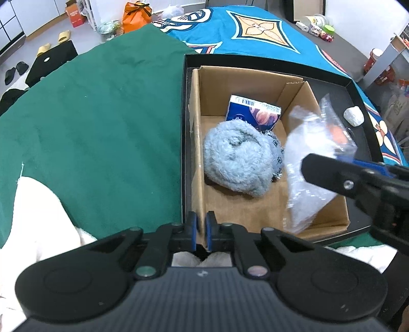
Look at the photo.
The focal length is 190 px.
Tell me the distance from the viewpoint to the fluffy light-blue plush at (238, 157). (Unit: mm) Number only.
197
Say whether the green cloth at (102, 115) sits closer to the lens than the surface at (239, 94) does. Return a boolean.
False
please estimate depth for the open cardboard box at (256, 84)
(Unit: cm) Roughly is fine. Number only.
23
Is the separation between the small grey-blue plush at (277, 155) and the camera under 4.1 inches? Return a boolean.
False
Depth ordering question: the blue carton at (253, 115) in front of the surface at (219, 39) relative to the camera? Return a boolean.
True
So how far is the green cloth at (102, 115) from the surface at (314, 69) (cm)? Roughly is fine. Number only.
45
